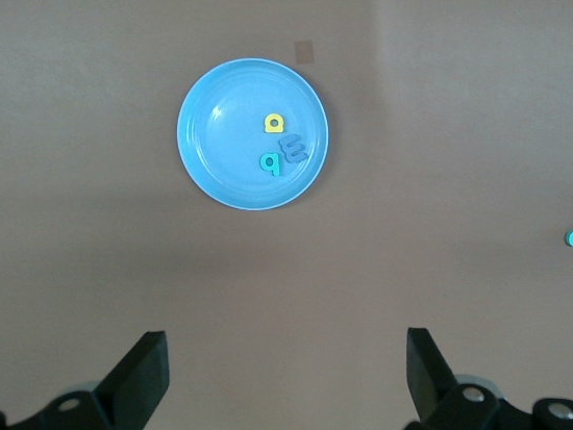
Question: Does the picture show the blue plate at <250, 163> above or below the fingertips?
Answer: The blue plate at <250, 163> appears above the fingertips in the picture.

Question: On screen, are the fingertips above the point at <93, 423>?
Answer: Yes.

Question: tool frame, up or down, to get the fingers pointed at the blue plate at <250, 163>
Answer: The gripper should go up.

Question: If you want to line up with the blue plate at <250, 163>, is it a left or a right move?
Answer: Left, that's it.

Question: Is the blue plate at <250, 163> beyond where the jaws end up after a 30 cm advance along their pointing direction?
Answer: Yes.

